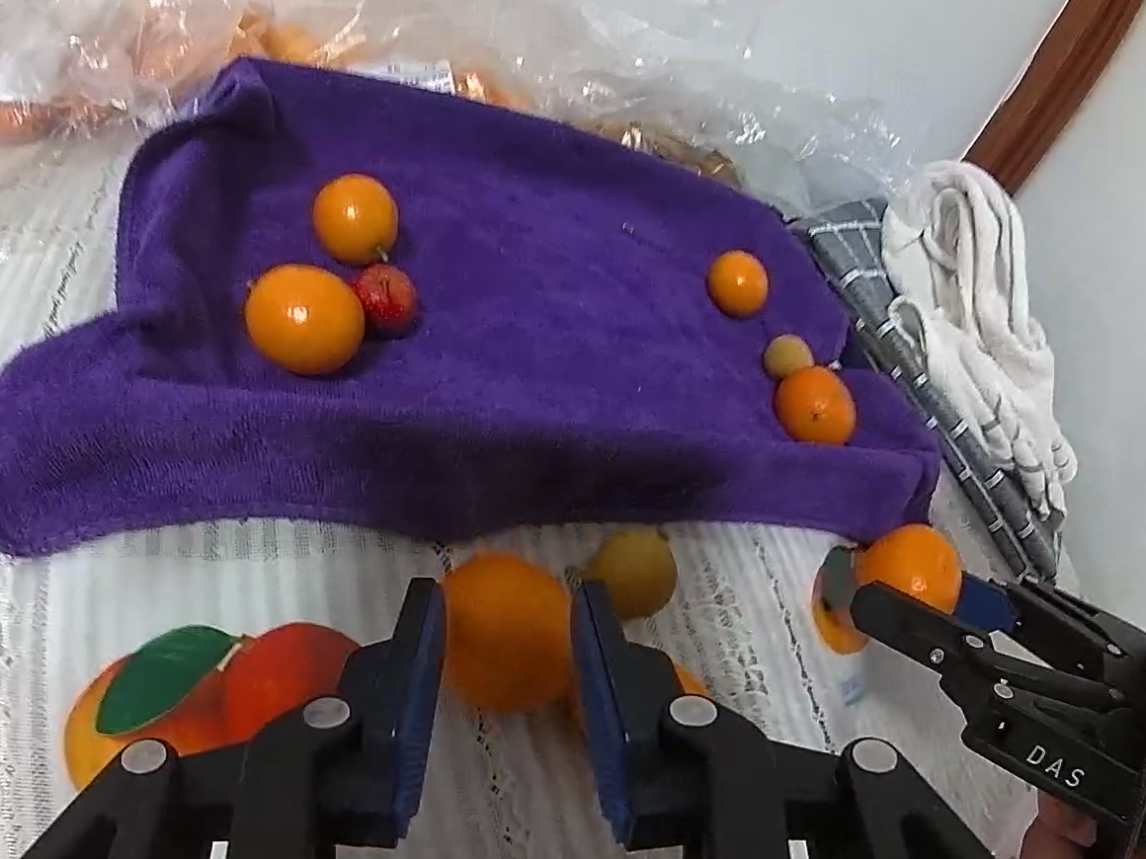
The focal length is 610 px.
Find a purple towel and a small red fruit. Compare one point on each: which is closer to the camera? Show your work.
Purple towel: at (478, 351), depth: about 21.2 cm
Small red fruit: at (386, 296), depth: about 18.7 cm
Compare the depths: 18.7 < 21.2
Closer to the camera: small red fruit
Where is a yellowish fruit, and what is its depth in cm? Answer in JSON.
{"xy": [636, 573], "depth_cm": 16.6}
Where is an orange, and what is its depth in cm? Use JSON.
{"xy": [503, 632], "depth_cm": 12.9}
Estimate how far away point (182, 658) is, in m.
0.122
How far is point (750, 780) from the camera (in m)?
0.062
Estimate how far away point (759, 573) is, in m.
0.209
